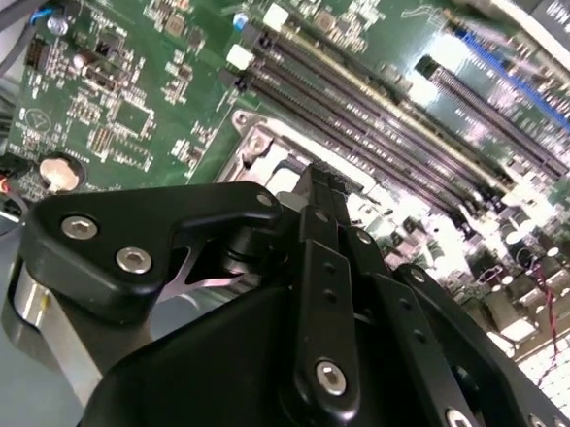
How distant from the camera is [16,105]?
7.43 inches

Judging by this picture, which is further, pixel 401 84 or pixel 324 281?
pixel 401 84

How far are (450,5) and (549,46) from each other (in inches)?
2.74

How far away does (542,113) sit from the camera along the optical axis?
0.588 ft

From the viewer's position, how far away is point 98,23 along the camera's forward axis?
0.166 metres

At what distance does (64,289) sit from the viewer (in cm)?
7.0

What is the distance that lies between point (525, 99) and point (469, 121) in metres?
0.026

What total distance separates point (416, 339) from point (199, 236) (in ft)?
0.180

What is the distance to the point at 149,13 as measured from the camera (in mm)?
163

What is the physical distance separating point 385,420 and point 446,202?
0.161 meters

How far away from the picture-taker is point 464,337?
97 millimetres

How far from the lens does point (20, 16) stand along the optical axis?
0.139 m

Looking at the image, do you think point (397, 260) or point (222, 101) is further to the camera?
point (397, 260)

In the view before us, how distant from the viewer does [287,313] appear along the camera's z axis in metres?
0.080

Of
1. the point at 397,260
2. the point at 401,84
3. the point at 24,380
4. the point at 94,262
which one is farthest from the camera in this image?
the point at 24,380

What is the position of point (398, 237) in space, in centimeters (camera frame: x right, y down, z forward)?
(6.5, 1.4, 22.1)

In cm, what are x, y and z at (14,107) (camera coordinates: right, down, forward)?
(-14.1, -5.6, 20.1)

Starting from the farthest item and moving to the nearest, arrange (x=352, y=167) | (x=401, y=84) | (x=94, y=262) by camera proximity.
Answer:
(x=352, y=167) > (x=401, y=84) > (x=94, y=262)

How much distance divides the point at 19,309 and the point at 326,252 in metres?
0.068

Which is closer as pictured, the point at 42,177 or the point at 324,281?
the point at 324,281

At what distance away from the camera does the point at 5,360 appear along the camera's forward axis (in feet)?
0.868

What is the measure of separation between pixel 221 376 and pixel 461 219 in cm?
17.8

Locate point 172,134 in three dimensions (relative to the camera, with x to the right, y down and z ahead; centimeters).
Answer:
(-5.6, -4.0, 19.4)
